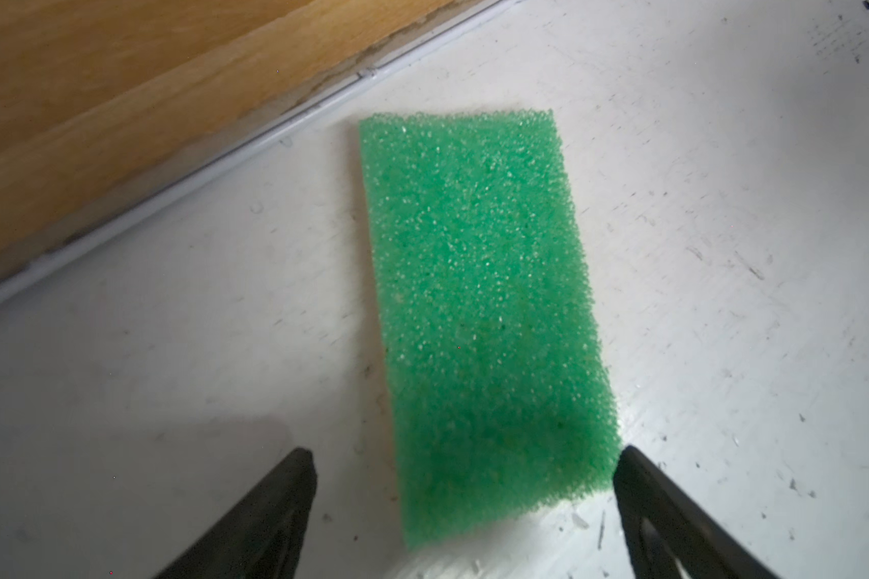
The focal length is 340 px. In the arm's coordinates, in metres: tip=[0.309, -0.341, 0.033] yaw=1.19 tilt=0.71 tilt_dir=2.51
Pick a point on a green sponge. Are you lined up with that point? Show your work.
Green sponge: pixel (496, 376)
Where the gripper would land if it went straight down: (452, 453)
Offset right in the image ≈ 0.014 m
Offset up in the image ≈ 0.021 m
Image right, in the arm's axes = (cos(yaw), sin(yaw)) = (cos(1.19), sin(1.19)) = (0.372, 0.928)
Image up, in the arm's axes = (-sin(yaw), cos(yaw)) = (-0.928, 0.372)
Move = offset right × image right + offset up × image up = 0.014 × (0.372, 0.928) + 0.021 × (-0.928, 0.372) = (-0.014, 0.021) m
New position = tip + move = (0.309, -0.341) + (-0.014, 0.021) = (0.295, -0.320) m
Distance to move = √((-0.014)² + 0.021²) = 0.025 m
Lined up (within 0.02 m)? 0.025 ≥ 0.02, so no
